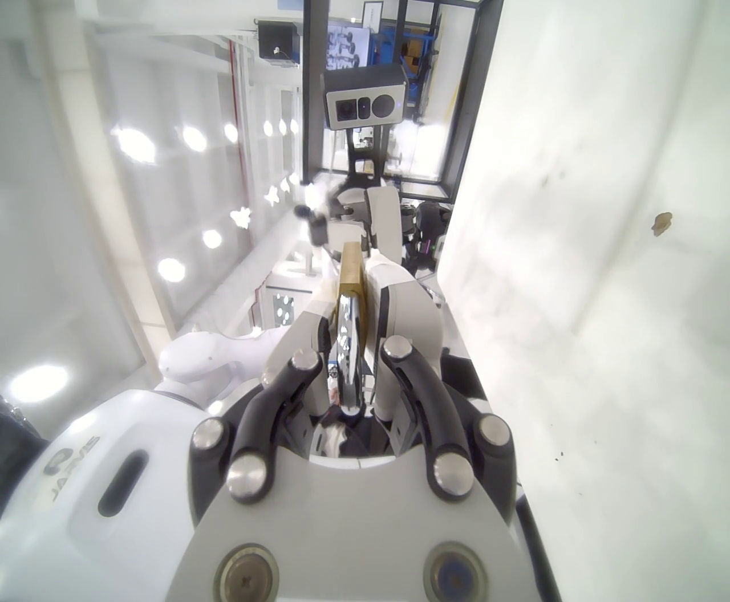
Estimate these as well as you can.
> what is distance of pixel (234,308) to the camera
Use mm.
4802 millimetres
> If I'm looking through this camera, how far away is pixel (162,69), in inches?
126.2 inches
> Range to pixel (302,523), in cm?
5.1 centimetres
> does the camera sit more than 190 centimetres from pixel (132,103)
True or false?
true
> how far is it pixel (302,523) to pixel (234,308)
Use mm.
5216 millimetres
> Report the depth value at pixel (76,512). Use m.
0.238 metres
